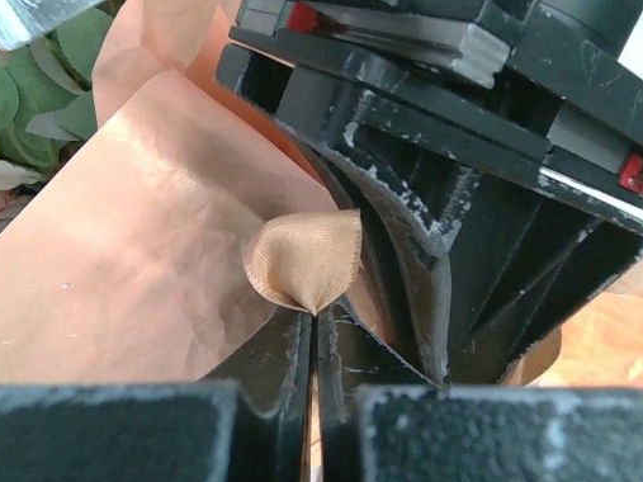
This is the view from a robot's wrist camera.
(1) I want to know how far the point at [58, 89] is from the camera. (in metres)
Solution: about 0.222 meters
(2) Point to any paper, then give the depth in metres.
Solution: [124, 235], 0.140 meters
